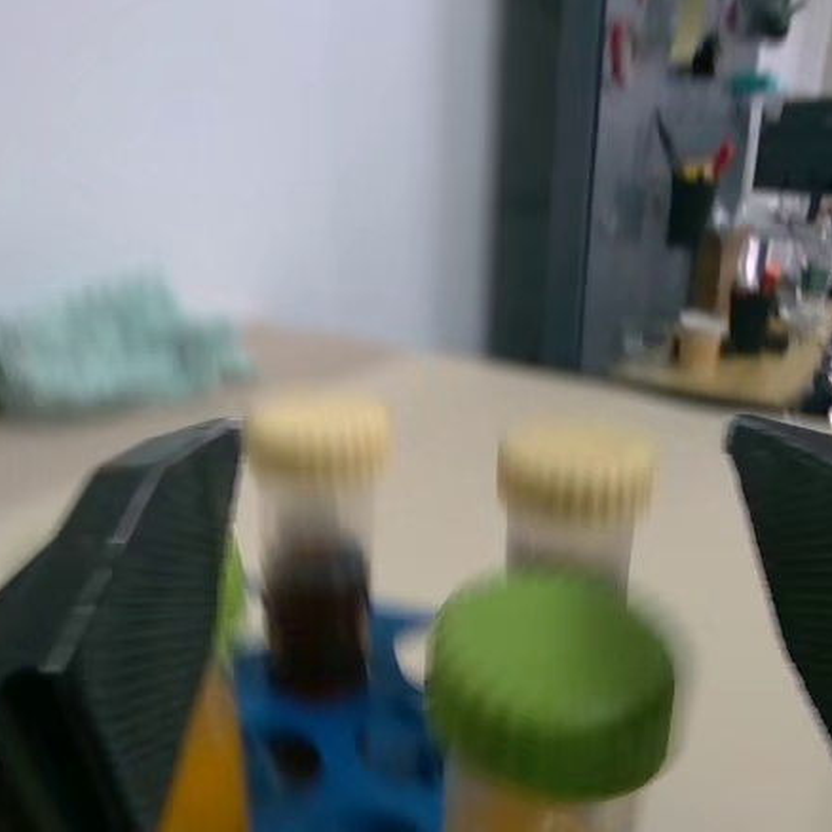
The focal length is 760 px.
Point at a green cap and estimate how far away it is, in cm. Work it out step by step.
Position in the image: (549, 688)
Opposite edges: (429, 669), (670, 701)
Size in the image = sqrt((670 - 429)^2 + (701 - 669)^2) = 243 px
True size ≈ 2.7 cm
Distance from the camera = focal length * true size / size in the image = 760 * 2.7 / 243 = 8.4 cm
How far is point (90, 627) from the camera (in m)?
0.059
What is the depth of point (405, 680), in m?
0.197
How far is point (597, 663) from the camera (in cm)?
8.2
